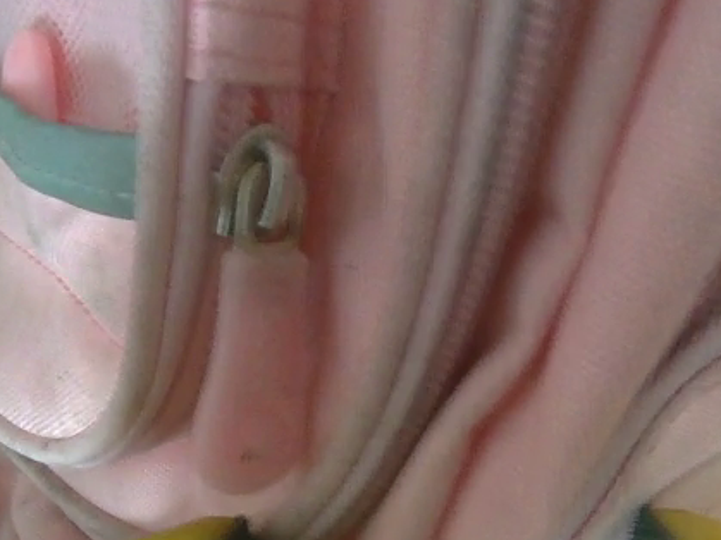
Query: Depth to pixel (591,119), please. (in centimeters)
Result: roughly 7.6 centimeters
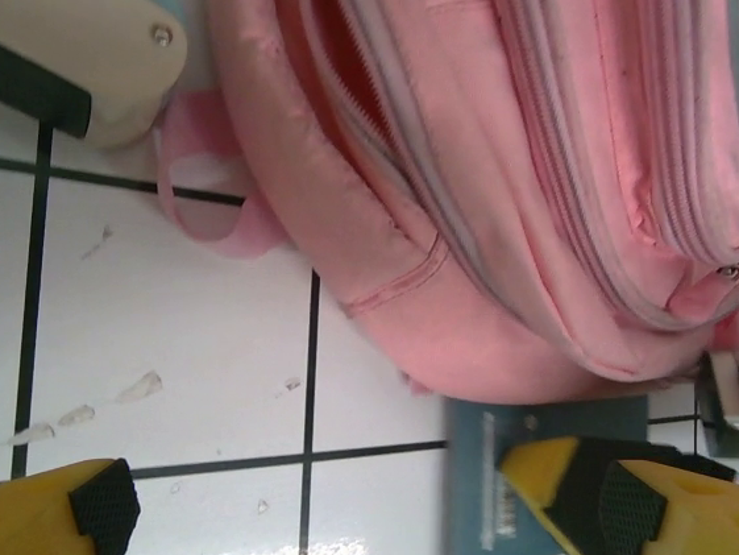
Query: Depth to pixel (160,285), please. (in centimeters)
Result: roughly 18.3 centimeters
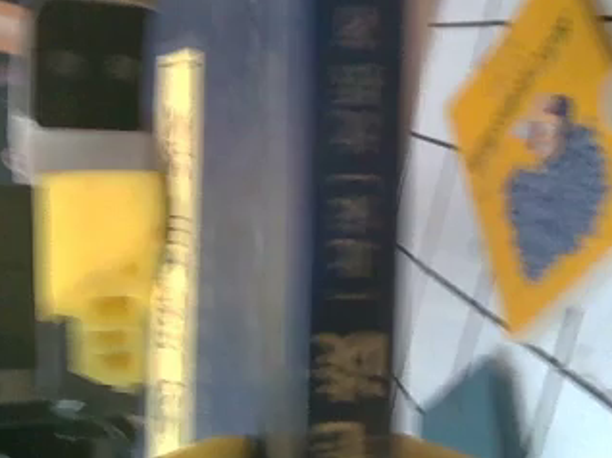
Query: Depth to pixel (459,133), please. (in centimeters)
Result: roughly 56.9 centimeters
